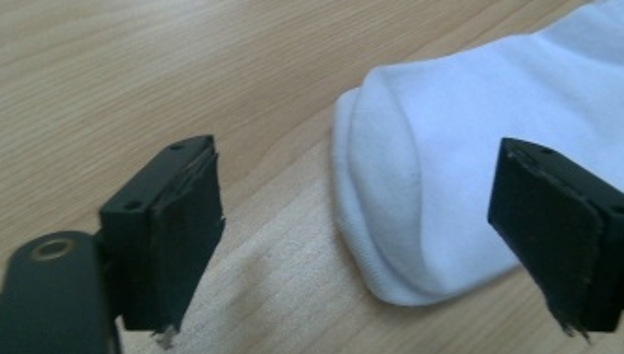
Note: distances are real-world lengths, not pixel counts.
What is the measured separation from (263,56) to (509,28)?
0.11 metres

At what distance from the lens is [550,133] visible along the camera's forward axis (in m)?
0.15

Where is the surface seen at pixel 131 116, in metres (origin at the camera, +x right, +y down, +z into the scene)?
(-0.071, -0.024, 0.163)

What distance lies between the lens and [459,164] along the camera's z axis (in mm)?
146

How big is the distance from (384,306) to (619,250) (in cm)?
7.6

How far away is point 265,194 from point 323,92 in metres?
0.05

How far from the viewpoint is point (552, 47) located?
17.0cm

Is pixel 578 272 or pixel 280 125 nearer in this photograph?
pixel 578 272

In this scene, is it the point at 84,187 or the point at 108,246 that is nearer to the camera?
the point at 108,246

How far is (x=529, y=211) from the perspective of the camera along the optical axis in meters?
0.09

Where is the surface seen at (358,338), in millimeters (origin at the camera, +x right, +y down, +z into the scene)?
(15, 51, 127)

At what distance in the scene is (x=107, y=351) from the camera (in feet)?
0.18

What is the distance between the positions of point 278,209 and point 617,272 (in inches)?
3.98

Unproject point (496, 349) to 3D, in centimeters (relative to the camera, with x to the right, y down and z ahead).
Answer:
(5.8, 5.4, 12.5)

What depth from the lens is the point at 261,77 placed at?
171 mm

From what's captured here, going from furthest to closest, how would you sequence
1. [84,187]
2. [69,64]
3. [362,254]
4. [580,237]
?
[69,64], [84,187], [362,254], [580,237]

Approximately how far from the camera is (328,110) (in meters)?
0.16

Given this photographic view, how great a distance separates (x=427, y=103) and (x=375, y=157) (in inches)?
1.74

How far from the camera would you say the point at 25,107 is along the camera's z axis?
0.17 meters

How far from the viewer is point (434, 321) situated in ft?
0.42

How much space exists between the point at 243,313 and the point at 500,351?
8.2 cm

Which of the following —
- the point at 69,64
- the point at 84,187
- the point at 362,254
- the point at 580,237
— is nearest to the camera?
the point at 580,237
